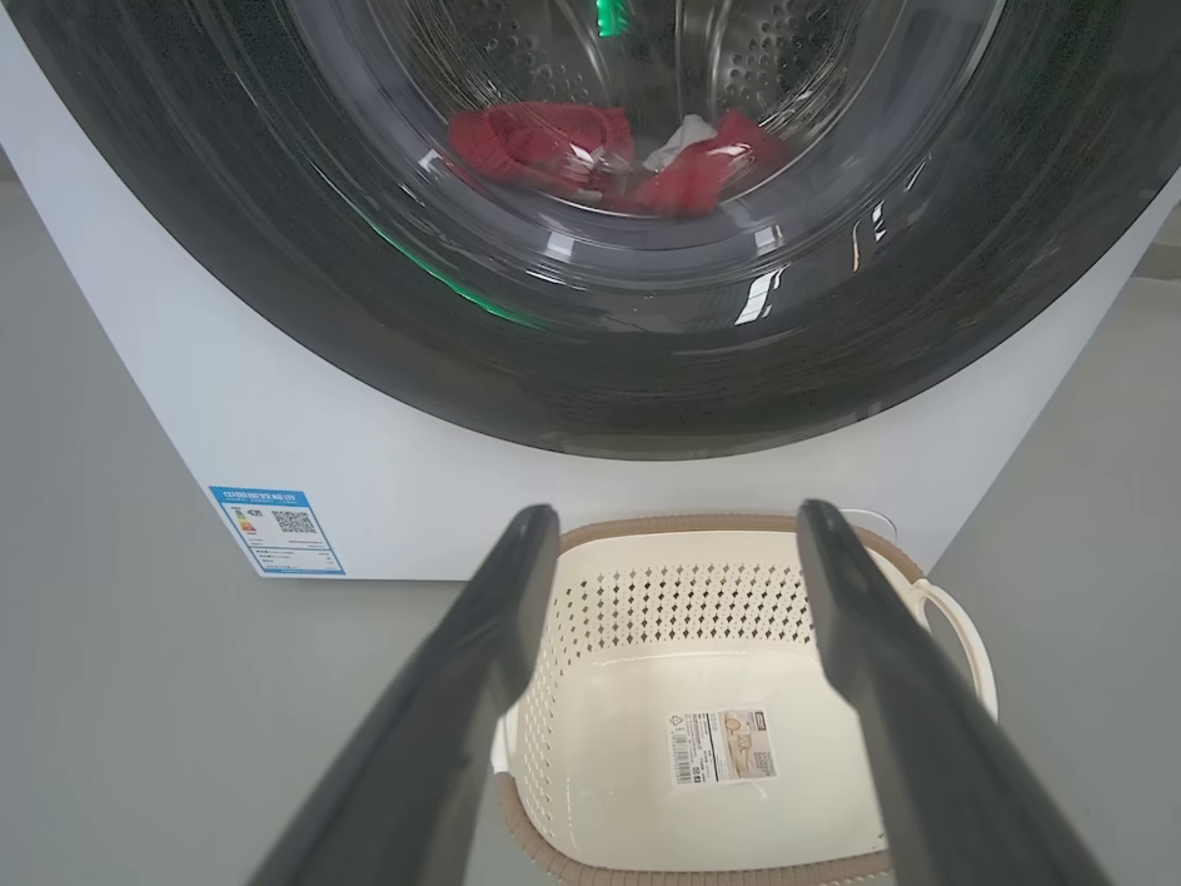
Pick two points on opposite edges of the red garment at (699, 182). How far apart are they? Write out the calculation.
True span ≈ 7.7 cm
Endpoints: (663, 214), (762, 130)
Span in the image = √((762 - 663)² + (214 - 130)²) = 130 px
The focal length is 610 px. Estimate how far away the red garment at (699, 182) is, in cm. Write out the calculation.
Depth = focal length · true span / span in the image = 610 · 7.7 / 130 = 36.1 cm
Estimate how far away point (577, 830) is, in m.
0.413
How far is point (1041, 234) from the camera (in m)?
0.280
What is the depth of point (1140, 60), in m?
0.233
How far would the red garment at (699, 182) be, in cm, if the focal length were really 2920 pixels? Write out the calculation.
Depth = focal length · true span / span in the image = 2920 · 7.7 / 130 = 173.0 cm
